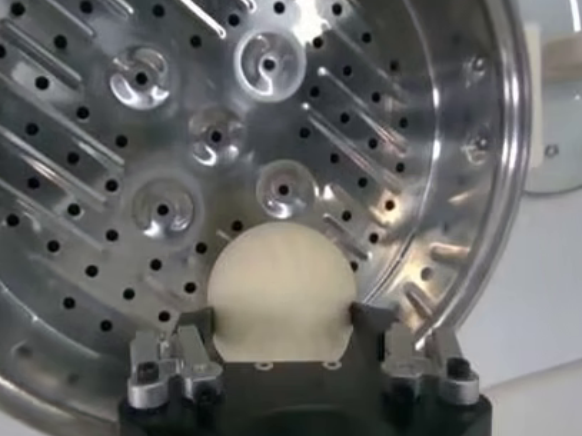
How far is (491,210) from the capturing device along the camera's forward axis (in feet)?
0.82

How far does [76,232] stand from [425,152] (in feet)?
0.69

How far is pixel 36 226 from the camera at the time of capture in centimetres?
24.9

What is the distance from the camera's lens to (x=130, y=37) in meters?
0.24

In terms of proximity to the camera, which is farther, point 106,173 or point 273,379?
point 106,173

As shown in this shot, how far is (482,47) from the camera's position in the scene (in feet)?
0.81

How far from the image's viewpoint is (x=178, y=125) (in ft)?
0.85

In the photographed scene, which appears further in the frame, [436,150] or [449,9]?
[436,150]

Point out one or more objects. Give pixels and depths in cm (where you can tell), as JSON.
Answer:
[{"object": "baozi", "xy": [280, 289]}, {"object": "tray", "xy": [92, 153], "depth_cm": 24.9}]

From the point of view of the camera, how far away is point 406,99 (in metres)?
0.29

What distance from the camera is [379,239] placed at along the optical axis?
0.30 metres

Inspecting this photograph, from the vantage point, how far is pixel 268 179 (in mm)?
277

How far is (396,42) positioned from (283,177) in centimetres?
10.8

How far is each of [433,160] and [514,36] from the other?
0.270 feet

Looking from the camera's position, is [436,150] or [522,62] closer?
[522,62]

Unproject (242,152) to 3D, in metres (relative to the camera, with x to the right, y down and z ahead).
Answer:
(-0.028, -0.038, 0.270)

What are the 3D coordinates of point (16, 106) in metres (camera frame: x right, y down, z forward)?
(-0.143, -0.058, 0.235)

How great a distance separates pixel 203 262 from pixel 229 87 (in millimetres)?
101
